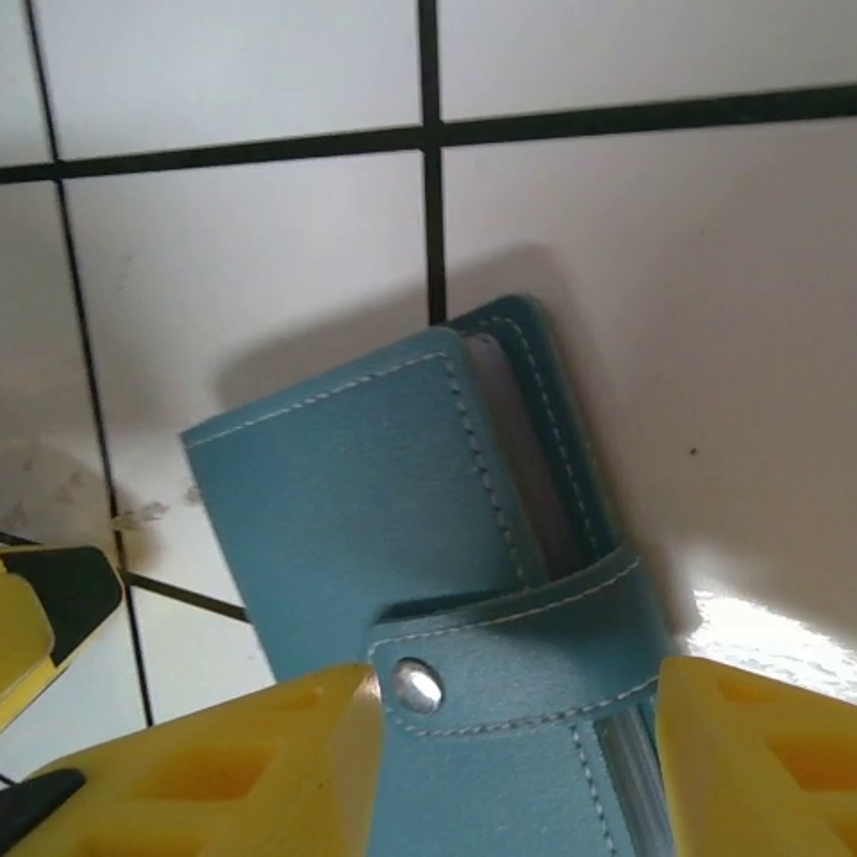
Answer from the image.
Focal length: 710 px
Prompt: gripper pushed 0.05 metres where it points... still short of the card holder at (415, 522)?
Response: Nope

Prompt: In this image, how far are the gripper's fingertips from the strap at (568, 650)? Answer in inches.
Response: About 0.4 inches

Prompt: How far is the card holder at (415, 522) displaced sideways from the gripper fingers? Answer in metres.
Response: Left: 0.016 metres

